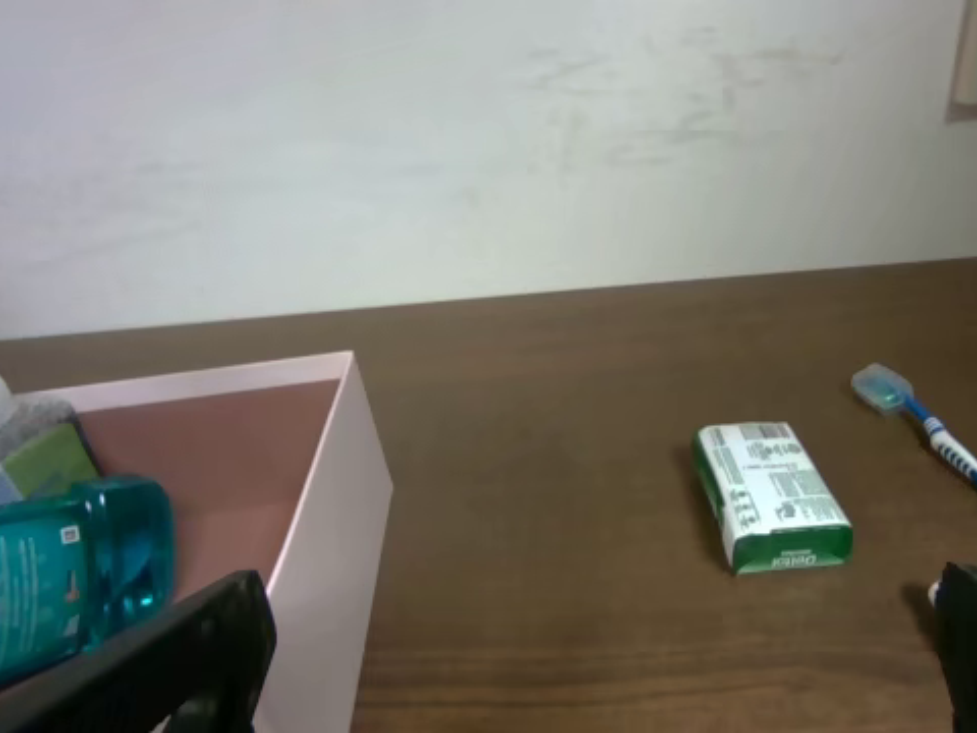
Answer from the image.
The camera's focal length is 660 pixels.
How far ahead of your fingertips is the toothbrush at (884, 387), counting only the way the gripper faces? Use metres.
0.307 m.
What is the projected distance from the fingertips to the bottle at (55, 562) along the approach direction? Use metres.
0.135 m.
Looking at the image, how far left or right of the fingertips is the toothbrush at (884, 387)? Use metres.
Right: 0.188 m.
